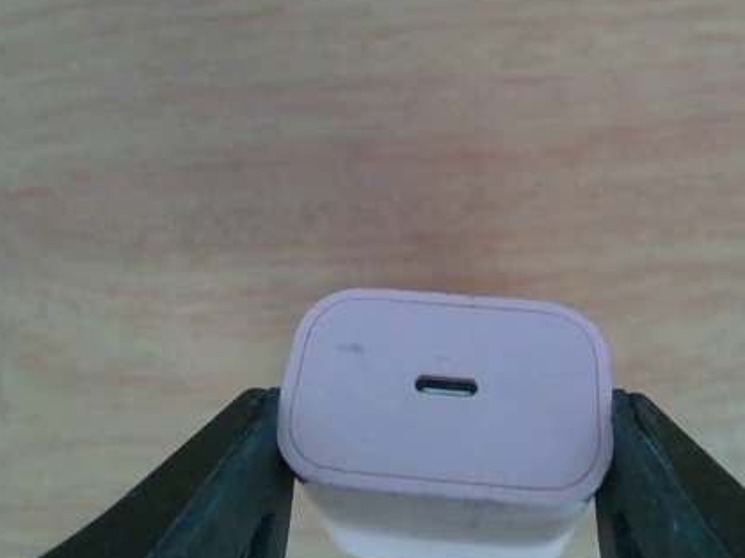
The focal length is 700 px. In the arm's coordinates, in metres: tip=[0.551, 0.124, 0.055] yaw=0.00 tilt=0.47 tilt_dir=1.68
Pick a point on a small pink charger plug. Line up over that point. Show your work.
Small pink charger plug: at (447, 391)
Spot straight below the gripper: (445, 427)
Gap right in the picture ≈ 0.001 m
Gap up in the picture ≈ 0.007 m
Picture right, in the arm's axes = (cos(yaw), sin(yaw)) = (cos(0.00), sin(0.00)) = (1.000, 0.000)
Picture up, in the arm's axes = (-sin(yaw), cos(yaw)) = (0.000, 1.000)
Move = gap right × picture right + gap up × picture up = 0.001 × (1.000, 0.000) + 0.007 × (0.000, 1.000) = (0.001, 0.007) m
Target = tip + move = (0.551, 0.124) + (0.001, 0.007) = (0.552, 0.131) m
Length of the move = √(0.001² + 0.007²) = 0.007 m
Lined up before moving (within 0.02 m)? 0.007 < 0.02, so yes
